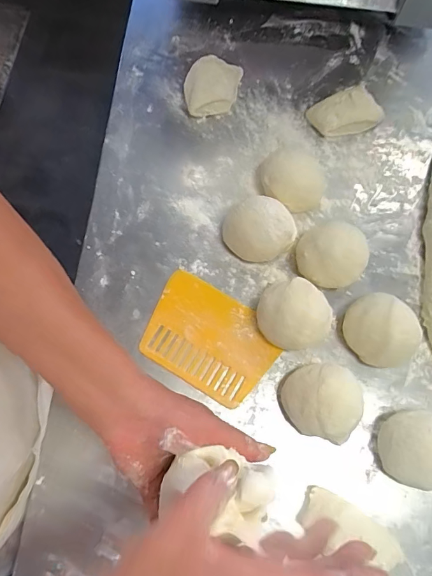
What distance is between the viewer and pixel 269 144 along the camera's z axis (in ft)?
1.923

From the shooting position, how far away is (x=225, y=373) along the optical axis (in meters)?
0.489

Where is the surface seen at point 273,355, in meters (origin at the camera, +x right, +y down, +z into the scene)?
(0.070, 0.082, 0.496)

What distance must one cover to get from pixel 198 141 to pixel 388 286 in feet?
1.090

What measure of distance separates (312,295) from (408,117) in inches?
13.98

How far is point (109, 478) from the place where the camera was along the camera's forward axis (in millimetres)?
451

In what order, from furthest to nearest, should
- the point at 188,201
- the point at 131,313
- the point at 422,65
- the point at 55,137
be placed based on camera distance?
the point at 55,137, the point at 422,65, the point at 188,201, the point at 131,313

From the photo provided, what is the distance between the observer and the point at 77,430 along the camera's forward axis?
46.5cm

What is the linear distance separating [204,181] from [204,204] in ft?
0.119

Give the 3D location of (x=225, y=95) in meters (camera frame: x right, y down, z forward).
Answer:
(0.014, -0.275, 0.588)

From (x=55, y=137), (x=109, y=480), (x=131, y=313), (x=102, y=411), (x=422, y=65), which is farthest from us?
(x=55, y=137)

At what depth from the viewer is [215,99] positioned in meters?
0.582

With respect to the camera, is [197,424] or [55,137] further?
[55,137]

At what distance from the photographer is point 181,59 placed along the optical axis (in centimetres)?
64.1

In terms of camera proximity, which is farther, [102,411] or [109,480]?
[109,480]

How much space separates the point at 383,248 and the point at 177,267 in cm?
27.6

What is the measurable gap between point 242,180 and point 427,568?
0.505 meters

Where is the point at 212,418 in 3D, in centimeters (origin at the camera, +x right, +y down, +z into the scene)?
(-0.3, 10.7, 33.5)

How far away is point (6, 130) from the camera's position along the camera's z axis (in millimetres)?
1657

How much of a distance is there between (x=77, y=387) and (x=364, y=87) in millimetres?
600

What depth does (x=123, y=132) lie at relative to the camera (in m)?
0.589

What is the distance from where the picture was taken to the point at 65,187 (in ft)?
5.339
